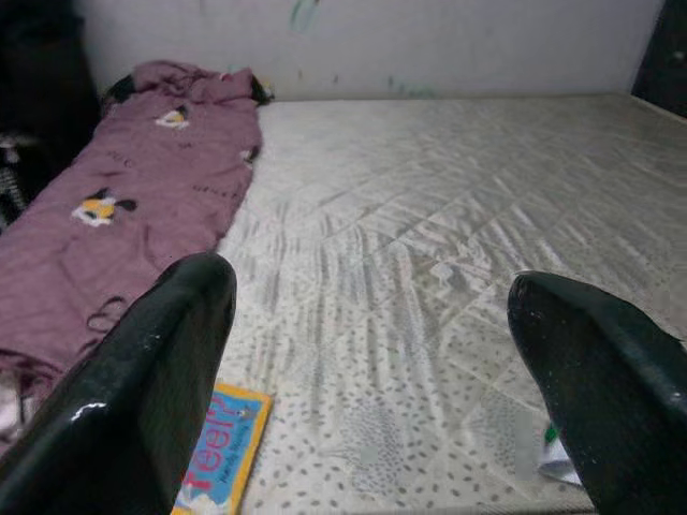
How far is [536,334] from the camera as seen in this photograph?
91mm

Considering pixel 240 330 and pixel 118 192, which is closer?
pixel 240 330

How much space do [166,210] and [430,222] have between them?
0.500m

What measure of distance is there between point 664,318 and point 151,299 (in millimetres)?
735

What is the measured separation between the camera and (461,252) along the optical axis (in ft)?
2.457

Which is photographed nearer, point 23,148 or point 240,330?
point 240,330

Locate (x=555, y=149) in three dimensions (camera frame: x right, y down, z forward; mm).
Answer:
(543, -281, 1120)

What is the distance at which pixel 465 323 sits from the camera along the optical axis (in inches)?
24.07

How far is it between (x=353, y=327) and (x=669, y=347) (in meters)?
0.552

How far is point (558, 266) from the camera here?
0.716 metres

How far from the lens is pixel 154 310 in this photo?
7.1cm

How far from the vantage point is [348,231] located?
0.804 meters

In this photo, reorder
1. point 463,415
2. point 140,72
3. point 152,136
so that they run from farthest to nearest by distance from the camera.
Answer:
point 140,72 > point 152,136 > point 463,415

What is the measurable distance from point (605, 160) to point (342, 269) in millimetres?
779

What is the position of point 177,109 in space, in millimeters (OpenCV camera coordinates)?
(-462, -411, 1204)

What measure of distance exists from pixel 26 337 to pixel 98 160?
56.6 centimetres

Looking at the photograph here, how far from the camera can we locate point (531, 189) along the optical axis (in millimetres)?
936

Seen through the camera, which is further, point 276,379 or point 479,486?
point 276,379

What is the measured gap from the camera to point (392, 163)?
104.4 centimetres

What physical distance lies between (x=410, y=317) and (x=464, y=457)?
21.1 cm

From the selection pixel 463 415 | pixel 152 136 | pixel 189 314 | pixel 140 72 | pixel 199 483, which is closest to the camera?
pixel 189 314

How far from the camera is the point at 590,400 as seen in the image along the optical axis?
0.238ft

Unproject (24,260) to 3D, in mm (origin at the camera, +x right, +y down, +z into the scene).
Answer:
(-518, 3, 704)
